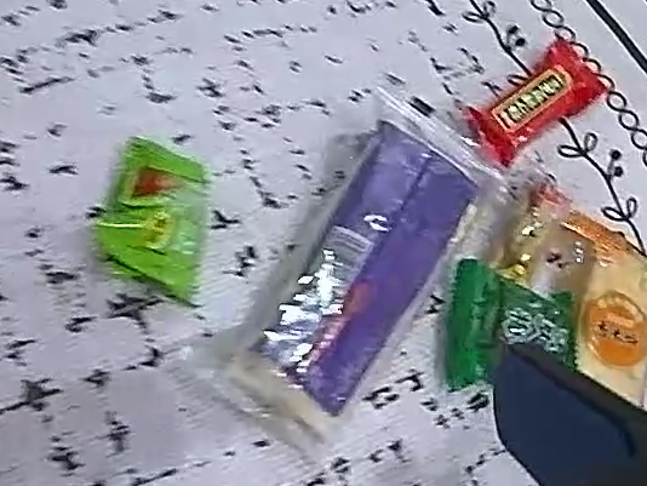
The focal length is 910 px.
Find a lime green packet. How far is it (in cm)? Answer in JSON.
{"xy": [158, 218], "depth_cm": 30.0}
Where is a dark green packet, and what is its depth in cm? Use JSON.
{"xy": [507, 321], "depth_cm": 29.7}
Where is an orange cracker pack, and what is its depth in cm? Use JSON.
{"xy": [610, 303], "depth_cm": 31.6}
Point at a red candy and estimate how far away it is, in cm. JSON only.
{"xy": [533, 103], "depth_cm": 37.0}
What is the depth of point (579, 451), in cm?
10.4
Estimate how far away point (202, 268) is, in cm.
32.1
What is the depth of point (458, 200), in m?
0.316
